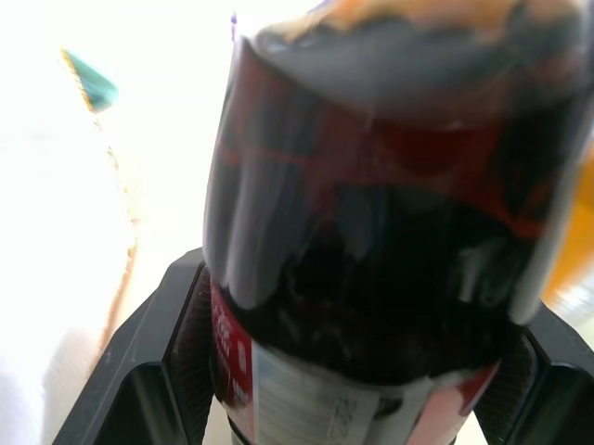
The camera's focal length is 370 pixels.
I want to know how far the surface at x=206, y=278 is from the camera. It's roughly 0.072 m from the lens.
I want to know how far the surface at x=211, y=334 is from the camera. It's roughly 0.069 m from the lens.
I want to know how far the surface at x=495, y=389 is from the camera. It's roughly 0.067 m from the lens.
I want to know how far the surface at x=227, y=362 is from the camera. It's roughly 0.061 m from the lens.
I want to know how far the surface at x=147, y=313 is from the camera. It's roughly 0.064 m from the lens.
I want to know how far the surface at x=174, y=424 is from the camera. It's roughly 0.062 m from the lens.
